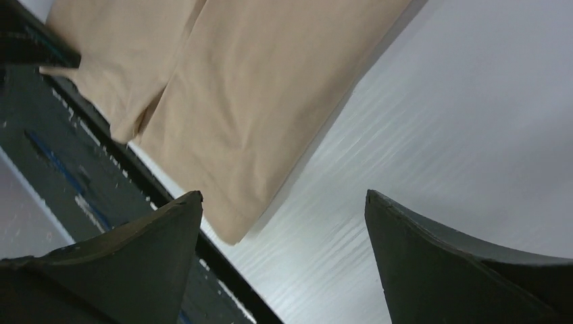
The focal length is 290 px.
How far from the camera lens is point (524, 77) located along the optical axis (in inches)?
5.33

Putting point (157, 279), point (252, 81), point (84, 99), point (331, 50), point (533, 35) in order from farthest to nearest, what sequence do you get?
1. point (84, 99)
2. point (252, 81)
3. point (331, 50)
4. point (533, 35)
5. point (157, 279)

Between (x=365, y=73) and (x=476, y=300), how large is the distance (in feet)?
0.42

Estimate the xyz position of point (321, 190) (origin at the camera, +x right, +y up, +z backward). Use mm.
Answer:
(23, -17, -186)

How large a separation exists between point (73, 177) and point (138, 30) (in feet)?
0.54

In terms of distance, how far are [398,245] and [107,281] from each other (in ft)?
0.30

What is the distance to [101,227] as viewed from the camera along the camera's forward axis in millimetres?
277

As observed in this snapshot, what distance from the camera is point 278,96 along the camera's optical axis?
0.19 meters

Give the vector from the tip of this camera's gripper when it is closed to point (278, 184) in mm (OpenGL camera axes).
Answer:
(-3, 3, -48)

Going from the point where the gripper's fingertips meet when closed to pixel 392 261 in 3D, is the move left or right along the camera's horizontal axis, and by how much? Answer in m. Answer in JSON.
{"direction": "right", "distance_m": 0.042}

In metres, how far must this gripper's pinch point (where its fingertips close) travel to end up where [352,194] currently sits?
0.05

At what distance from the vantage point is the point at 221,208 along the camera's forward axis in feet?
0.72

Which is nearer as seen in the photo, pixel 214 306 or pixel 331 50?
pixel 331 50

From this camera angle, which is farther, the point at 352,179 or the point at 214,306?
the point at 214,306

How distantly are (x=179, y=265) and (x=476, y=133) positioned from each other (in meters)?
0.15

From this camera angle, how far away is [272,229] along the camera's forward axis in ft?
0.68

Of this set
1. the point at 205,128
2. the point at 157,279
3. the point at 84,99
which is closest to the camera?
the point at 157,279

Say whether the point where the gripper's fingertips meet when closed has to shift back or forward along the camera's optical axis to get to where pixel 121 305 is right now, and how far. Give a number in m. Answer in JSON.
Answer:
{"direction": "back", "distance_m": 0.073}

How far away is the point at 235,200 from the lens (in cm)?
21.4

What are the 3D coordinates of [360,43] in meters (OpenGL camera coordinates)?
(0.042, 0.067, -0.162)

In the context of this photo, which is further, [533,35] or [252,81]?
[252,81]

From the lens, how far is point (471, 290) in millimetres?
63

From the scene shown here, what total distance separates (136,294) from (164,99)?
0.17m

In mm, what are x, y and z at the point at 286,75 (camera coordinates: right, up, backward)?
(1, 55, -182)

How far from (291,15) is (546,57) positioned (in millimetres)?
129

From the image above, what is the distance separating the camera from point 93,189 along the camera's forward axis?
0.909 feet

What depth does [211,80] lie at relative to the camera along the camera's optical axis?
204 millimetres
